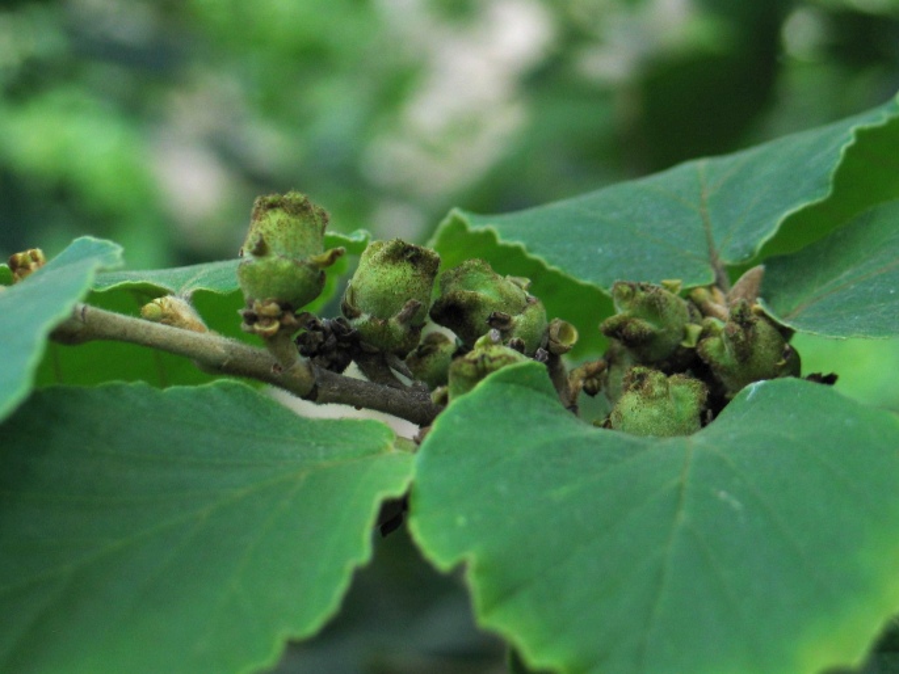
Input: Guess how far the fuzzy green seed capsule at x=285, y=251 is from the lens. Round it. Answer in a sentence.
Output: Relative to the camera, the fuzzy green seed capsule at x=285, y=251 sits at a depth of 17 cm.
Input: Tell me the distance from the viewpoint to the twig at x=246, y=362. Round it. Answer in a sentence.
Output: The photo places the twig at x=246, y=362 at a depth of 17 cm.
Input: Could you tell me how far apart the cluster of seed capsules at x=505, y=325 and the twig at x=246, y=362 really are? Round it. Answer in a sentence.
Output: The vector from the cluster of seed capsules at x=505, y=325 to the twig at x=246, y=362 has a length of 3 cm.
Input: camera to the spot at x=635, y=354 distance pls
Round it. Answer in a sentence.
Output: By my estimate, the spot at x=635, y=354 is 18 cm from the camera.
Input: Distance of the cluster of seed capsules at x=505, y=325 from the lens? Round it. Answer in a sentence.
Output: By my estimate, the cluster of seed capsules at x=505, y=325 is 18 cm from the camera.
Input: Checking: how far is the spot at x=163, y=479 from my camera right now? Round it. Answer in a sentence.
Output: The spot at x=163, y=479 has a depth from the camera of 16 cm.
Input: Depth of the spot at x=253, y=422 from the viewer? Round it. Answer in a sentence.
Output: The estimated depth of the spot at x=253, y=422 from the camera is 17 cm.
